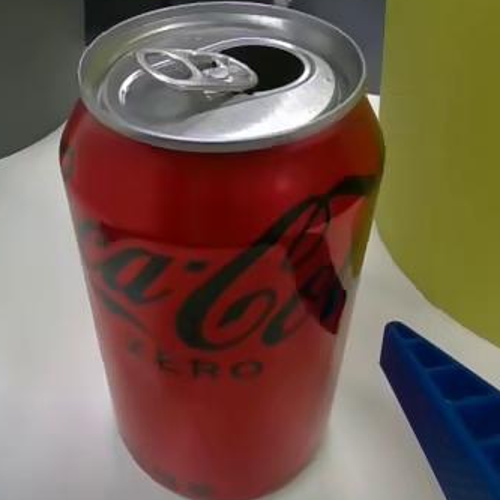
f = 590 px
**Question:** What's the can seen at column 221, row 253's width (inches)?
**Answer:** 2.3

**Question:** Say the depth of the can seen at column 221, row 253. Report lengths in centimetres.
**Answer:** 9.9

